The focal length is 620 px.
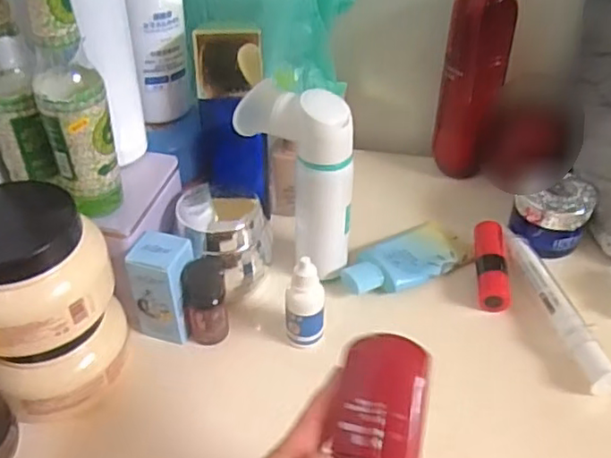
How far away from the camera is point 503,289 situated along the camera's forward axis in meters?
0.436

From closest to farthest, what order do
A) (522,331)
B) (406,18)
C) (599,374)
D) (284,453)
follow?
(284,453) → (599,374) → (522,331) → (406,18)

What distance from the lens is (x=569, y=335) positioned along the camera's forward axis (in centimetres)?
40.7

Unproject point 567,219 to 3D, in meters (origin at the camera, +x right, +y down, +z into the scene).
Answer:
(0.194, -0.007, 0.461)

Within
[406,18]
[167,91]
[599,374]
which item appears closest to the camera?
[599,374]

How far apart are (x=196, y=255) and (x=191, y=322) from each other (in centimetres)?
4.4

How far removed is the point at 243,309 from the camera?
45.1 cm

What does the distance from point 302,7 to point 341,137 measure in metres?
0.146

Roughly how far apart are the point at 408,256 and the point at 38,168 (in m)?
0.265

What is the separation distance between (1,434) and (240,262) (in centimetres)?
17.4

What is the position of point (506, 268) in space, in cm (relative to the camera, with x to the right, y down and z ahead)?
(14.7, 2.9, 45.6)

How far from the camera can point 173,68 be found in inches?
18.26

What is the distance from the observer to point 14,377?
0.355 metres

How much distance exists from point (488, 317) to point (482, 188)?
6.51 inches

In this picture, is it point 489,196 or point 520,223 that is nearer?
point 520,223

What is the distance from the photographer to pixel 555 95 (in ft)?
1.742

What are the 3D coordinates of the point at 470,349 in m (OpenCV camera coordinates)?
(0.113, 0.083, 0.428)

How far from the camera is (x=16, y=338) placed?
12.69 inches

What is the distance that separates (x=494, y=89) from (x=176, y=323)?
30.8cm

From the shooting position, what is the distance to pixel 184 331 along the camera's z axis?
1.366 ft

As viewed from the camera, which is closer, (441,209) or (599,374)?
(599,374)

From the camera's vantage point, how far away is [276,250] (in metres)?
0.464

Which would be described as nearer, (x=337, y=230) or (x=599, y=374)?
(x=599, y=374)
